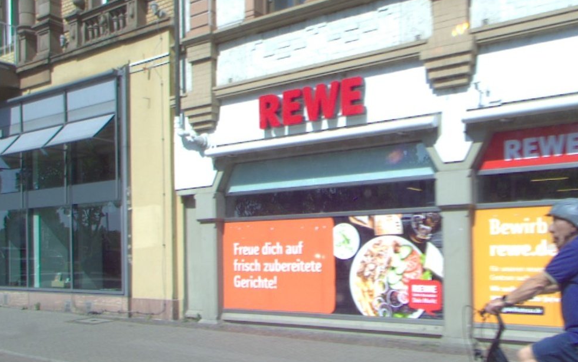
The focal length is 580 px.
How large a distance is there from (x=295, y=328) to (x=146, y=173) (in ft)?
14.5

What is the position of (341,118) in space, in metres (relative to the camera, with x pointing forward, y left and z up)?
(9.13, -0.82, 0.93)

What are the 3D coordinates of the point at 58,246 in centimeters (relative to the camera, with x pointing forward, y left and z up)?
(1420, 554, -154)

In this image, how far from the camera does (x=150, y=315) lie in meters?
11.3

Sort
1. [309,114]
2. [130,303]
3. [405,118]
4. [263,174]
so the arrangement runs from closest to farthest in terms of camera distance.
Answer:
[405,118] < [309,114] < [263,174] < [130,303]

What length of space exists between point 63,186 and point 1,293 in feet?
9.78

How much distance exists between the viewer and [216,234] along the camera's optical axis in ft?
34.7

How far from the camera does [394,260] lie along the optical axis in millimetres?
8632

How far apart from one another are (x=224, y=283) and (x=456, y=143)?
4.93 m

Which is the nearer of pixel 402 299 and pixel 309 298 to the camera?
pixel 402 299

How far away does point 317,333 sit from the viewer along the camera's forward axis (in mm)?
9097

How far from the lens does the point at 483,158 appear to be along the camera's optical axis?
26.1ft

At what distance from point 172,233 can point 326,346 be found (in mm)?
4390

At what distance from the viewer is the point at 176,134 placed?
11.3m

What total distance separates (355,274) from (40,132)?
8.27 metres

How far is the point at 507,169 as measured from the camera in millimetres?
7706

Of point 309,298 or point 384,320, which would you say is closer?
point 384,320

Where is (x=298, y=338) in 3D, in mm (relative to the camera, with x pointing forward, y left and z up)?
(8747, -150, -2330)

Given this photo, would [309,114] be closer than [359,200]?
Yes

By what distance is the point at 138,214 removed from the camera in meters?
11.8

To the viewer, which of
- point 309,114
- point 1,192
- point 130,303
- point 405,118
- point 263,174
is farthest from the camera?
point 1,192

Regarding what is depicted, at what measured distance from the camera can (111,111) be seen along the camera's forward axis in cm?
1213

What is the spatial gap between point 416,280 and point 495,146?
2149mm
